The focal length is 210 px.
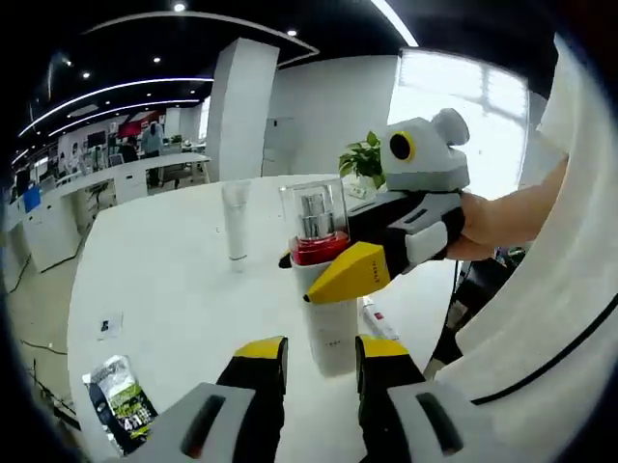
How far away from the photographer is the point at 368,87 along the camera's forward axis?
2.097 meters

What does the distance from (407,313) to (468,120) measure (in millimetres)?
2438

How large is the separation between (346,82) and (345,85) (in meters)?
0.053

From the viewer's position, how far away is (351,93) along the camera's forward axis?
2272 mm

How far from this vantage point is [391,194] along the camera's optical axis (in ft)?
0.610

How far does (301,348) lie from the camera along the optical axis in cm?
27.8

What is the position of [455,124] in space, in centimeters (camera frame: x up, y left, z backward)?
(10.1, -11.5, -12.0)

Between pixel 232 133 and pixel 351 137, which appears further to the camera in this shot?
pixel 351 137

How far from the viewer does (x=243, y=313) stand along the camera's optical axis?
317 mm

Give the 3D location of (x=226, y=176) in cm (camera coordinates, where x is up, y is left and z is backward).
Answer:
(95.3, 126.8, -250.9)

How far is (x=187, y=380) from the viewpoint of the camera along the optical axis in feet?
0.608

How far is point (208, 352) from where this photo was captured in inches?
9.23

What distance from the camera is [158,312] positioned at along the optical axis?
264mm

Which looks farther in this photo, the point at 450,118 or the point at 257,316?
the point at 257,316

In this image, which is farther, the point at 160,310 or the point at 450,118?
the point at 160,310

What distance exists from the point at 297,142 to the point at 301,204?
3485 millimetres

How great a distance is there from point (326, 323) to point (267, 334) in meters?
0.199
